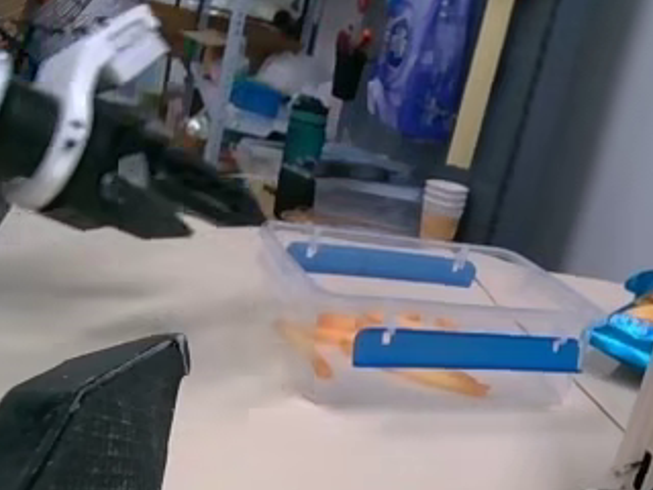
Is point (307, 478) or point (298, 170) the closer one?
point (307, 478)

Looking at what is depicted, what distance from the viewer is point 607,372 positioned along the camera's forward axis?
0.556 metres

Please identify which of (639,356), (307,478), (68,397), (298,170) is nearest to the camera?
(68,397)

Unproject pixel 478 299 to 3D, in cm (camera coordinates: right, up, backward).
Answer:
(10.8, -3.9, -56.6)

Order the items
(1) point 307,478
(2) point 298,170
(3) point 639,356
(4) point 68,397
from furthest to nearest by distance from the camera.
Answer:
(2) point 298,170 → (3) point 639,356 → (1) point 307,478 → (4) point 68,397

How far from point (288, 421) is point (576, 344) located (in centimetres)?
18.0

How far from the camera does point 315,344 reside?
0.430m

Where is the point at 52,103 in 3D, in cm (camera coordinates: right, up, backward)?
(-13.5, 7.0, -42.7)

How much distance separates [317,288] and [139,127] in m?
0.132

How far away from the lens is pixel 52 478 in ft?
0.225

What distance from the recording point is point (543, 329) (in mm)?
464

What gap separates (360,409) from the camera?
455 millimetres

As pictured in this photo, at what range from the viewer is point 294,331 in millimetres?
459

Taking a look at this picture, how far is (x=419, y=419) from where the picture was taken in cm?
45.5

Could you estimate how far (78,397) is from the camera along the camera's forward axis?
7.7 centimetres

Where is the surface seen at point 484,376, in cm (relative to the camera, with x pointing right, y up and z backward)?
(9.4, -7.8, -46.8)

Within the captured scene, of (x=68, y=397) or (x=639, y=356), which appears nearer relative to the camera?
(x=68, y=397)

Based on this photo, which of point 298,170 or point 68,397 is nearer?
point 68,397

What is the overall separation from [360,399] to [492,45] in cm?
83.6

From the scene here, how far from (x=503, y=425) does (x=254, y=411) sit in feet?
0.479

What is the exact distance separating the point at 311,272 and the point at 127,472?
44.3 cm

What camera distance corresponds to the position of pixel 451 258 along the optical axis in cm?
57.1
